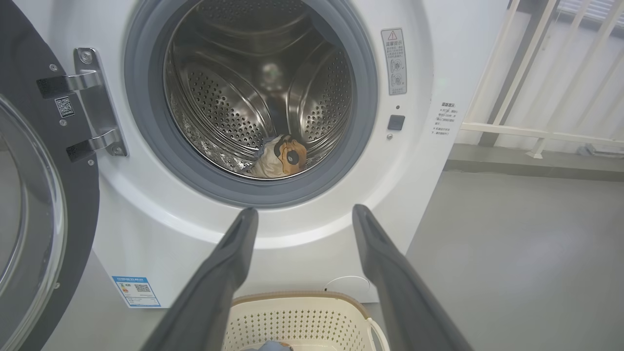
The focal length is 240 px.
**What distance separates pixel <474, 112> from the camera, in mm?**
1188 mm

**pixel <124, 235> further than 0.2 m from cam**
yes

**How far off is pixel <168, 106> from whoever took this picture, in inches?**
14.3 in

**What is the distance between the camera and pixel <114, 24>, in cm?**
24.6 cm

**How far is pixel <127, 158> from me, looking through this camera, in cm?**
32.4 cm

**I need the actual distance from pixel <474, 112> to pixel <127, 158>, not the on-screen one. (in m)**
1.419 m

